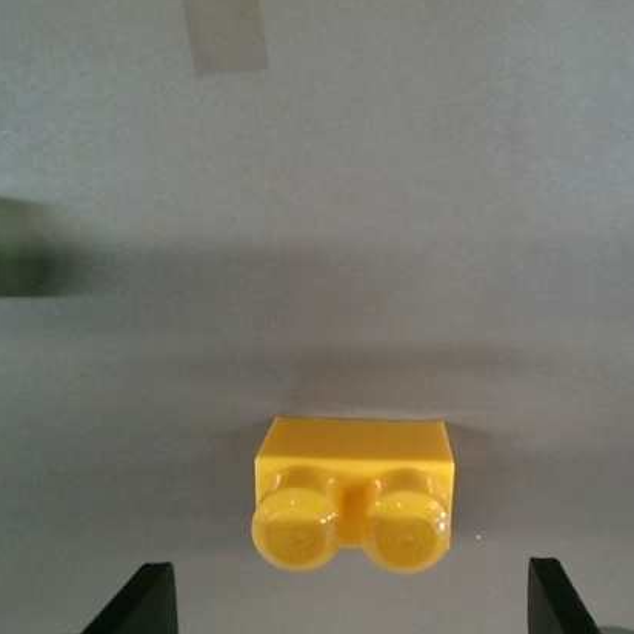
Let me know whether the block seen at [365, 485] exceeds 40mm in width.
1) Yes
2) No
1
